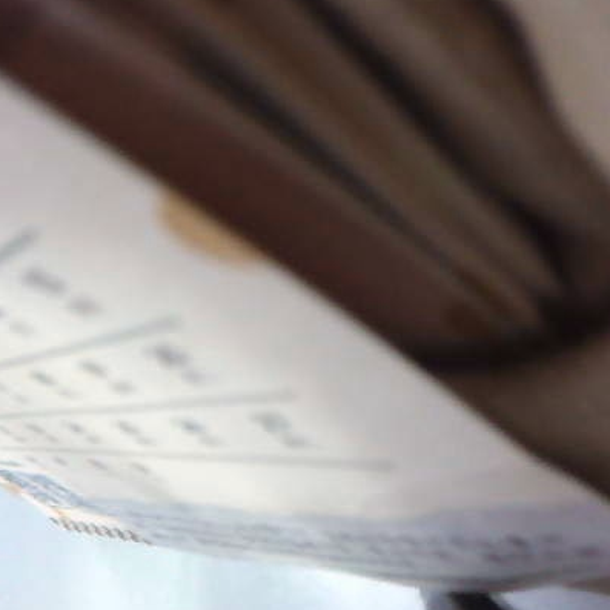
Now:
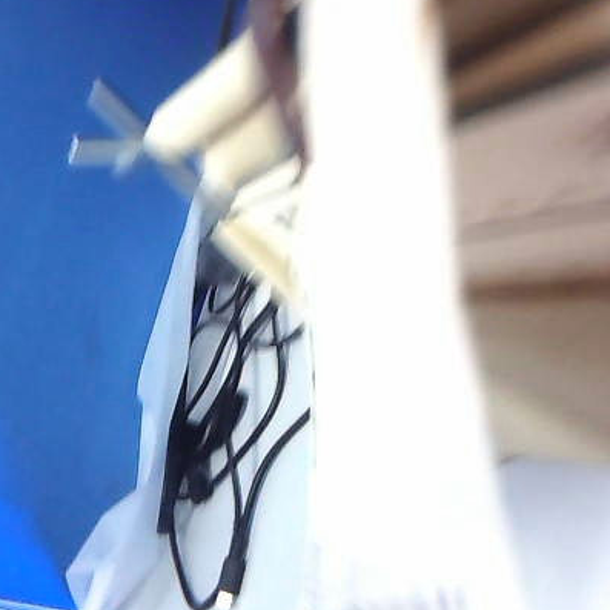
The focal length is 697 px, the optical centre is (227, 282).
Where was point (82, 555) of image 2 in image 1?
out of view
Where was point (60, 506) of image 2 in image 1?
out of view
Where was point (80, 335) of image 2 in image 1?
out of view
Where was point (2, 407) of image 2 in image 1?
out of view
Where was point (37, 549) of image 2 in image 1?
out of view
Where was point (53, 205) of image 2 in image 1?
out of view
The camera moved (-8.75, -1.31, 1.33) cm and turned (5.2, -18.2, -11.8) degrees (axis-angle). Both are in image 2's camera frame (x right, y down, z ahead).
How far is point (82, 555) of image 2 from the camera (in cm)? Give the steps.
In image 1: out of view, so can't triangulate
Depth ≈ 45.7 cm
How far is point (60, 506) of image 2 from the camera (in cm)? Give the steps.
In image 1: out of view, so can't triangulate
Depth ≈ 50.0 cm
